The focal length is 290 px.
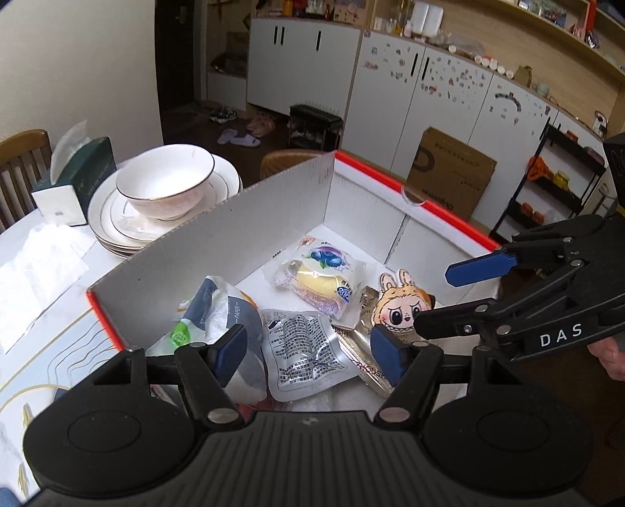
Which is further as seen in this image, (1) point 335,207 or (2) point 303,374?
(1) point 335,207

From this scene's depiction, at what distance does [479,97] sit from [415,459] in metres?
1.75

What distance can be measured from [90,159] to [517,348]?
0.51 m

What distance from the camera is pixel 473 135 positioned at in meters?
1.36

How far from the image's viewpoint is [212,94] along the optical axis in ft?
8.23

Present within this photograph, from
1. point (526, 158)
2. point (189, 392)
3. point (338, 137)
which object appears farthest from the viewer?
point (338, 137)

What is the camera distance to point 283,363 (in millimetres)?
211

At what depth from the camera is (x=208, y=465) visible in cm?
4.3

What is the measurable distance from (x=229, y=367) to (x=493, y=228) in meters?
1.90

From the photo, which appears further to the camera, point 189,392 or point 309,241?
point 309,241

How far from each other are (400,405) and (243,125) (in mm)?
2611

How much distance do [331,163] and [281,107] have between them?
2.13 meters

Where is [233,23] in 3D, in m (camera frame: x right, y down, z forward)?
(-0.673, -2.075, 1.869)

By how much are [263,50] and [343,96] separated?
0.83 m

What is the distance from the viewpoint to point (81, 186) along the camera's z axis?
1.006 ft

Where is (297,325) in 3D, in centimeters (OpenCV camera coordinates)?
(-1.0, 5.4, 24.0)

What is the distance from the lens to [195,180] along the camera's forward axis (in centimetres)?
31.7

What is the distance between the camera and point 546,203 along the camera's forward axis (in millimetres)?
1250

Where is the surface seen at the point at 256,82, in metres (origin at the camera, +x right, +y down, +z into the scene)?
(-0.452, -1.492, 2.105)

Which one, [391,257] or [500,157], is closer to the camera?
[391,257]

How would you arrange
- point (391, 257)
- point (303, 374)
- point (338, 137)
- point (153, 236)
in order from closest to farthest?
point (303, 374), point (153, 236), point (391, 257), point (338, 137)

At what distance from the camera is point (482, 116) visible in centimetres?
126.6

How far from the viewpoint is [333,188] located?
346 mm
